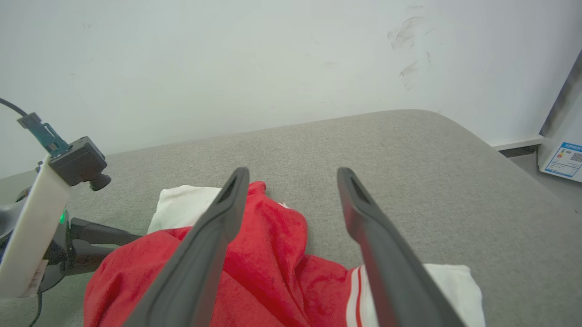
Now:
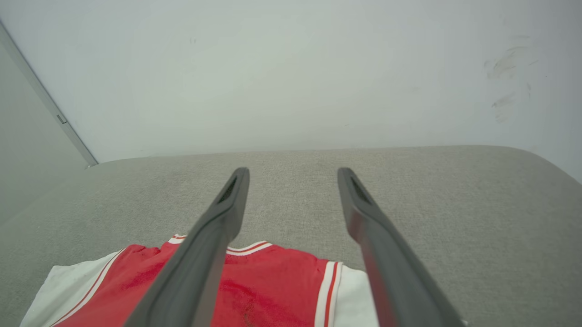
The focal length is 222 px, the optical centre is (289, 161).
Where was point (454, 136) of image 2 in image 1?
[372, 107]
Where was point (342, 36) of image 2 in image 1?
[252, 13]
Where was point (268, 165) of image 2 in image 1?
[185, 153]
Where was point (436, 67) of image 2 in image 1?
[346, 41]
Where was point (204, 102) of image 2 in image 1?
[113, 96]
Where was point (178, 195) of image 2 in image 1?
[80, 199]
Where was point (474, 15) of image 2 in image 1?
out of view
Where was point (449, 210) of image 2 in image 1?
[355, 168]
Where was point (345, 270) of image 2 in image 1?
hidden
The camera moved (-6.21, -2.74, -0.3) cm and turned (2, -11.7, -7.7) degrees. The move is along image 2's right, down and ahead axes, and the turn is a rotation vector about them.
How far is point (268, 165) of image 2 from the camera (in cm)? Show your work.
Same point in image 1: (185, 153)
Lens distortion: small
Without the rotation = (185, 153) rotated by (-2, 11.7, 7.7) degrees = (237, 151)
Shift in x = 237 − 268 = -31 px
Pixels from centre = 237 − 289 = -52 px
Depth = (focal length × move right − pixels from centre × move ahead) / shift = (222 × (-6.21) − (-52) × (-0.3)) / (-31) = (-1378.62 − 15.6) / (-31) = -1394.22 / (-31) = 45.0 cm
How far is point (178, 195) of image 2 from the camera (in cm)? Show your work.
Same point in image 1: (80, 199)
Lens distortion: too large to triangulate
Depth by eye ≈ 40.2 cm
